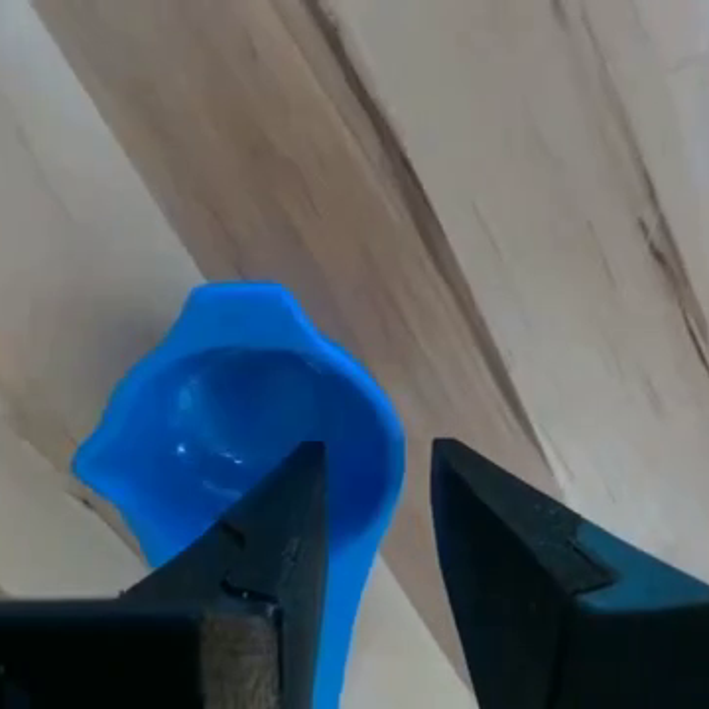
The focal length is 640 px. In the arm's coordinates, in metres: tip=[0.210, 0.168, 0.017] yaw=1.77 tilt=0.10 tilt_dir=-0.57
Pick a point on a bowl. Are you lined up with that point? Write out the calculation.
Bowl: at (241, 438)
Going straight down, the gripper lands at: (386, 444)
Offset right in the picture ≈ -0.029 m
Offset up in the picture ≈ -0.009 m
Picture right, in the arm's axes = (cos(yaw), sin(yaw)) = (cos(1.77), sin(1.77)) = (-0.198, 0.980)
Picture up, in the arm's axes = (-sin(yaw), cos(yaw)) = (-0.980, -0.198)
Move = offset right × picture right + offset up × picture up = -0.029 × (-0.198, 0.980) + (-0.009) × (-0.980, -0.198) = (0.015, -0.027) m
Goal = tip + move = (0.210, 0.168) + (0.015, -0.027) = (0.225, 0.141) m
Distance to move = √(0.015² + (-0.027)²) = 0.031 m
Lined up (within 0.02 m)? 0.031 ≥ 0.02, so no
